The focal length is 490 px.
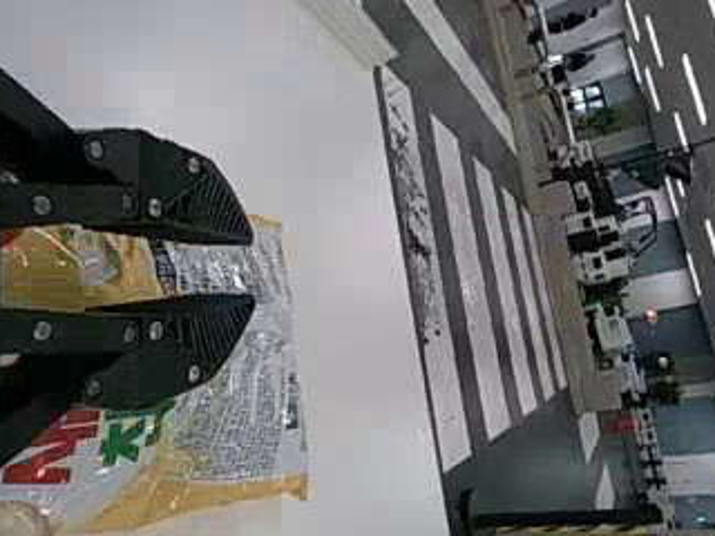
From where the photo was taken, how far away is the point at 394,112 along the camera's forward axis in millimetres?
2784

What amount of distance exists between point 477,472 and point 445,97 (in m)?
2.79

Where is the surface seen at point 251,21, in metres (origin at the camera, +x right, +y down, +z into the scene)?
(-0.096, -0.227, 0.454)

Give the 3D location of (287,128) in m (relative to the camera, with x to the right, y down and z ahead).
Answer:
(-0.065, -0.131, 0.462)

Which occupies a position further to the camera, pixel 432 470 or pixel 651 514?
pixel 651 514

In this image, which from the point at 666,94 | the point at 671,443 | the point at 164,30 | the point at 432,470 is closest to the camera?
the point at 164,30

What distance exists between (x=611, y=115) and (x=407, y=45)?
11755 millimetres

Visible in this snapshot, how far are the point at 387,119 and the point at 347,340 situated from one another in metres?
2.39

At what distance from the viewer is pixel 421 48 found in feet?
11.69

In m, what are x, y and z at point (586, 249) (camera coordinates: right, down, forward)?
(4.208, -0.349, 8.533)

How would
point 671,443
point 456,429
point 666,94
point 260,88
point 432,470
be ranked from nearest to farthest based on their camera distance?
point 260,88 < point 432,470 < point 456,429 < point 666,94 < point 671,443

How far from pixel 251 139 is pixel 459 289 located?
9.139 ft

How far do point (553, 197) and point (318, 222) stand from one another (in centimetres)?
655.6

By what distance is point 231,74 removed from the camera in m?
0.41

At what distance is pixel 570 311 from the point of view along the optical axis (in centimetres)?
674.9

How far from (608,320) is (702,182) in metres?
3.24

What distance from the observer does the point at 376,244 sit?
1.808 ft

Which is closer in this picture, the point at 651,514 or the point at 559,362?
the point at 651,514

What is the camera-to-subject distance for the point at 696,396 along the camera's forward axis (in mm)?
11507

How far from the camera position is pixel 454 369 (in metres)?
2.70

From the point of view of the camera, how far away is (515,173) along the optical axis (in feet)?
19.20

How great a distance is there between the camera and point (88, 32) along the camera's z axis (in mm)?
313

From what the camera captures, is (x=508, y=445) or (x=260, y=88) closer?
(x=260, y=88)
